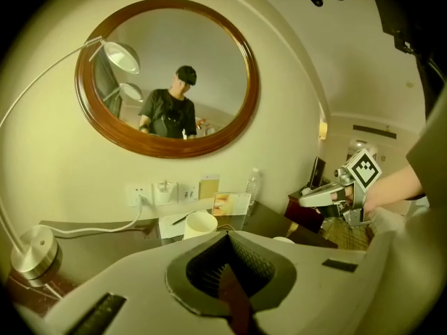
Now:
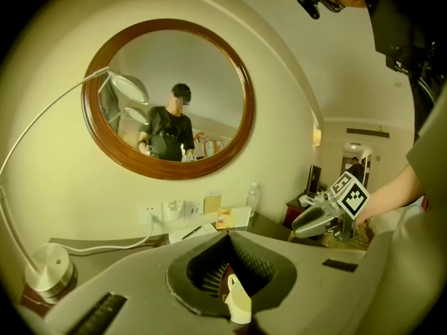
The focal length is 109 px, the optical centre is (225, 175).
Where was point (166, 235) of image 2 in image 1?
[156, 219]
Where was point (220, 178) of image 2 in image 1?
[219, 161]
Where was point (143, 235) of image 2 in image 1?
[131, 218]
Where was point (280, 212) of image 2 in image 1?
[281, 204]
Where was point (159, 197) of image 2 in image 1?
[149, 177]
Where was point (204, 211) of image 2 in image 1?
[200, 196]
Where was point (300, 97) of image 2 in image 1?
[307, 86]
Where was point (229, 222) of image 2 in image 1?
[226, 209]
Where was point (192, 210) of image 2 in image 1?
[186, 194]
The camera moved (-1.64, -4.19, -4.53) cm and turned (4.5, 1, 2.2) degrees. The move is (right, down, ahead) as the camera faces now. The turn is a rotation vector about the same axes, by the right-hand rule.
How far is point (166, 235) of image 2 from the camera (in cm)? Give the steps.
In image 1: (156, 219)
Lens distortion: too large to triangulate
Estimated depth ≈ 39.4 cm
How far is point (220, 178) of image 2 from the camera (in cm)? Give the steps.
In image 1: (219, 161)
Lens distortion: small
Without the rotation = (219, 161) rotated by (-4.5, -1, -2.2) degrees = (217, 170)
Shift in y = 170 − 178 = -8 px, too small to triangulate
Estimated depth ≈ 55.2 cm
